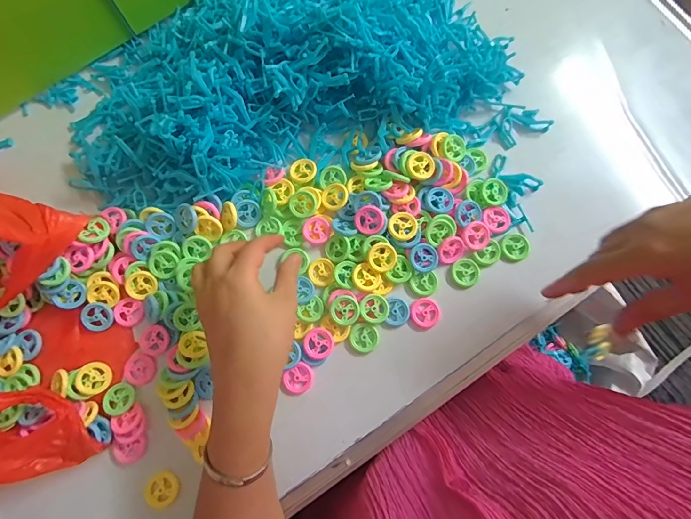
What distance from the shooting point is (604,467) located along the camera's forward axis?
10.73 inches

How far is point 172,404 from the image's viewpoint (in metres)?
0.342

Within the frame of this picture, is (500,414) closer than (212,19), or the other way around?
(500,414)

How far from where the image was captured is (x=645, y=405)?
1.054 feet

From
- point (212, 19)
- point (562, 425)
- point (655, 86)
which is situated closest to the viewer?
point (562, 425)

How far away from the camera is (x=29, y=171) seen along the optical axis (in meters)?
0.401

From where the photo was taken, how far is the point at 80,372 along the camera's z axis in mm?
345

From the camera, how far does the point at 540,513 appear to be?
25.6 cm

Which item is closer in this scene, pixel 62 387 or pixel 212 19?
pixel 62 387

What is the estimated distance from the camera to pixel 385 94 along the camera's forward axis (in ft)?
1.299

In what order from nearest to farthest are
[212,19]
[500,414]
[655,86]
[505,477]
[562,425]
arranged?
[505,477]
[562,425]
[500,414]
[212,19]
[655,86]

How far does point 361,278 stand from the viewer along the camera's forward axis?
0.374 meters

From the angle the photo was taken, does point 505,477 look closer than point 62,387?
Yes

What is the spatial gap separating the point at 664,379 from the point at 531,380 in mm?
722

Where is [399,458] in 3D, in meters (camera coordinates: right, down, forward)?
(0.049, 0.182, 0.341)

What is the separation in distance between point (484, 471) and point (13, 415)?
0.422 m

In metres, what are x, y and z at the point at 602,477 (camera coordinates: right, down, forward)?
(0.178, 0.152, 0.264)

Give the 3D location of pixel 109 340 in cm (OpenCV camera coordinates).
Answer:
(-23.9, 8.1, 36.7)

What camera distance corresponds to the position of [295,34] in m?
0.380

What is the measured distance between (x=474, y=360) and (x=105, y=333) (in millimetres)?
385

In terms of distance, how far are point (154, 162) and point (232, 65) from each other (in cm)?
12.8

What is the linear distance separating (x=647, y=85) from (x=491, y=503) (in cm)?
50.7

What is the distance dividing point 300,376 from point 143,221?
0.225m
